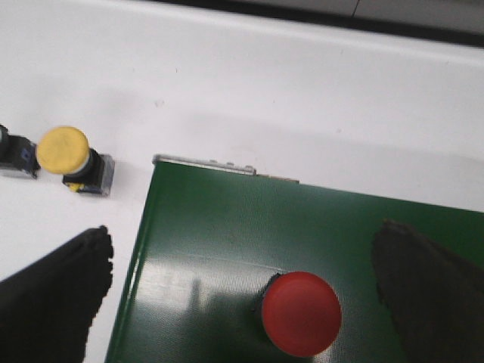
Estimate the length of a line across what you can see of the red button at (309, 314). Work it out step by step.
True span ≈ 3.5 cm
Edges: (262, 314), (340, 314)
Span in pixels = 340 - 262 = 78 px
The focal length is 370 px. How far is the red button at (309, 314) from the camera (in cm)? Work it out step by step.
Distance = focal length · true span / span in pixels = 370 · 3.5 / 78 = 16.6 cm
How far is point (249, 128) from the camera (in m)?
0.36
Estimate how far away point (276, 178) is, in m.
0.27
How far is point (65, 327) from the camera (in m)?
0.08
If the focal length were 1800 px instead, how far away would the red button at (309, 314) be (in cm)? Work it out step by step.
Distance = focal length · true span / span in pixels = 1800 · 3.5 / 78 = 80.8 cm
